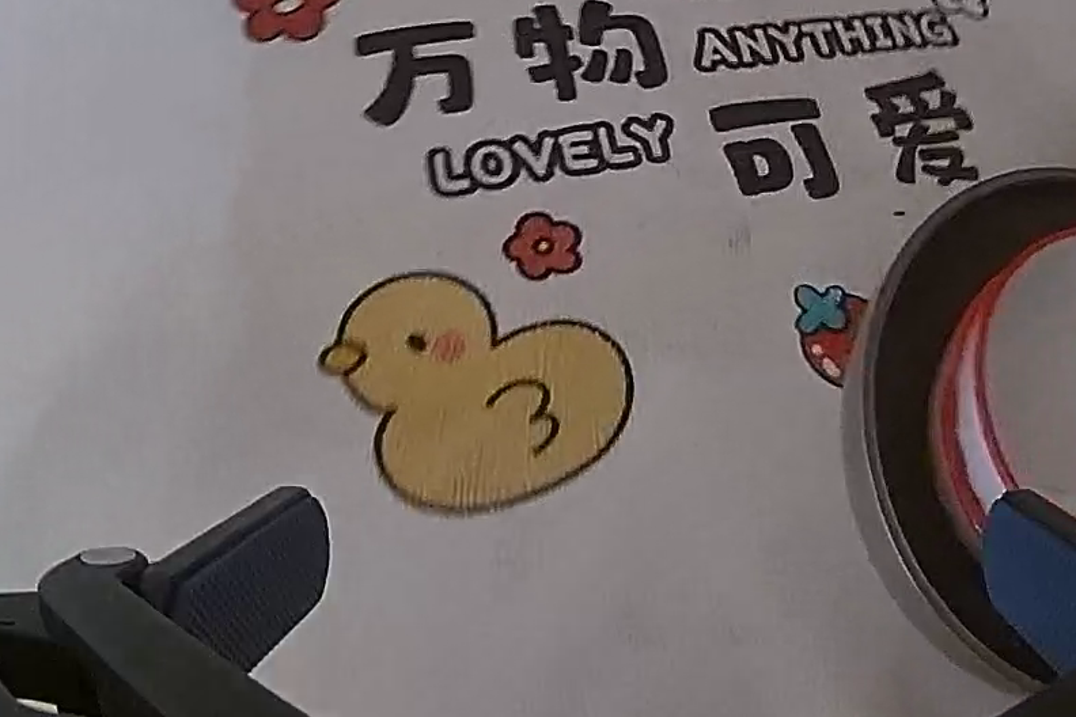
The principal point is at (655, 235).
how far is the drawing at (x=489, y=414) from the camera along each axis (x forward, y right, z up)? give three numbers in cm.
=> (23.4, -3.8, -3.7)
